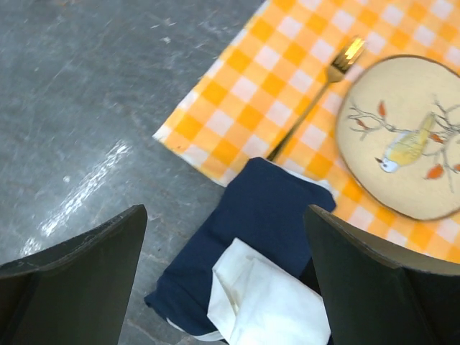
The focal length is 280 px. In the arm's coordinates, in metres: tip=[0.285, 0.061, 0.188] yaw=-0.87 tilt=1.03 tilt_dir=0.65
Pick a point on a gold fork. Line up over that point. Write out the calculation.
Gold fork: pixel (336, 73)
Spot straight below the gripper: (211, 216)
Error right in the image ≈ 0.155 m
Error up in the image ≈ 0.176 m
Image right, in the arm's axes = (cos(yaw), sin(yaw)) = (cos(-0.87), sin(-0.87)) = (0.645, -0.764)
Image up, in the arm's axes = (-sin(yaw), cos(yaw)) = (0.764, 0.645)
Move = error right × image right + error up × image up = 0.155 × (0.645, -0.764) + 0.176 × (0.764, 0.645) = (0.234, -0.005) m
New position = tip + move = (0.285, 0.061) + (0.234, -0.005) = (0.519, 0.056) m
Length of the move = √(0.234² + (-0.005)²) = 0.234 m
Lined up to begin with (within 0.02 m)? 0.234 ≥ 0.02, so no
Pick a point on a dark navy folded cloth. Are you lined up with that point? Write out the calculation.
Dark navy folded cloth: pixel (259, 208)
Spot straight below the gripper: (211, 216)
Error right in the image ≈ 0.048 m
Error up in the image ≈ 0.007 m
Image right, in the arm's axes = (cos(yaw), sin(yaw)) = (cos(-0.87), sin(-0.87)) = (0.645, -0.764)
Image up, in the arm's axes = (-sin(yaw), cos(yaw)) = (0.764, 0.645)
Move = error right × image right + error up × image up = 0.048 × (0.645, -0.764) + 0.007 × (0.764, 0.645) = (0.036, -0.032) m
New position = tip + move = (0.285, 0.061) + (0.036, -0.032) = (0.321, 0.029) m
Length of the move = √(0.036² + (-0.032)²) = 0.048 m
Lined up (within 0.02 m)? 0.048 ≥ 0.02, so no
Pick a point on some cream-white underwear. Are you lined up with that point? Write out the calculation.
Cream-white underwear: pixel (266, 302)
Spot straight below the gripper: (211, 216)
Error right in the image ≈ 0.050 m
Error up in the image ≈ -0.082 m
Image right, in the arm's axes = (cos(yaw), sin(yaw)) = (cos(-0.87), sin(-0.87)) = (0.645, -0.764)
Image up, in the arm's axes = (-sin(yaw), cos(yaw)) = (0.764, 0.645)
Move = error right × image right + error up × image up = 0.050 × (0.645, -0.764) + (-0.082) × (0.764, 0.645) = (-0.030, -0.091) m
New position = tip + move = (0.285, 0.061) + (-0.030, -0.091) = (0.255, -0.030) m
Length of the move = √((-0.030)² + (-0.091)²) = 0.096 m
Lined up (within 0.02 m)? 0.096 ≥ 0.02, so no
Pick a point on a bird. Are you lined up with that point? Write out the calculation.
Bird: pixel (402, 137)
Spot straight below the gripper: (211, 216)
Error right in the image ≈ 0.233 m
Error up in the image ≈ 0.094 m
Image right, in the arm's axes = (cos(yaw), sin(yaw)) = (cos(-0.87), sin(-0.87)) = (0.645, -0.764)
Image up, in the arm's axes = (-sin(yaw), cos(yaw)) = (0.764, 0.645)
Move = error right × image right + error up × image up = 0.233 × (0.645, -0.764) + 0.094 × (0.764, 0.645) = (0.222, -0.117) m
New position = tip + move = (0.285, 0.061) + (0.222, -0.117) = (0.507, -0.056) m
Length of the move = √(0.222² + (-0.117)²) = 0.251 m
Lined up (within 0.02 m)? 0.251 ≥ 0.02, so no
